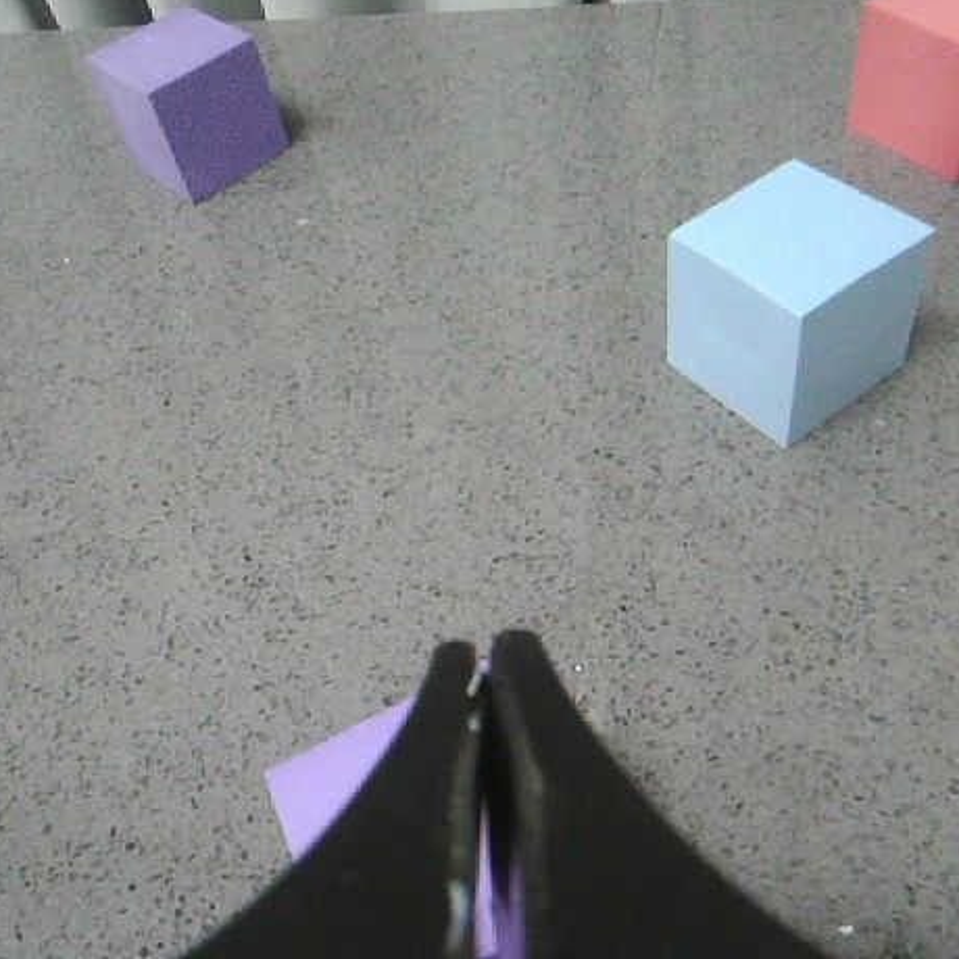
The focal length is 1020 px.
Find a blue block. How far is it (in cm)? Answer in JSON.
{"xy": [799, 276], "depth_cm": 32.5}
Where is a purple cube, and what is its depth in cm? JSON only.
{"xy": [184, 82], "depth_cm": 47.1}
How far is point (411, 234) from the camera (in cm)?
46.6
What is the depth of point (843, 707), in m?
0.292
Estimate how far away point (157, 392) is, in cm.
41.8
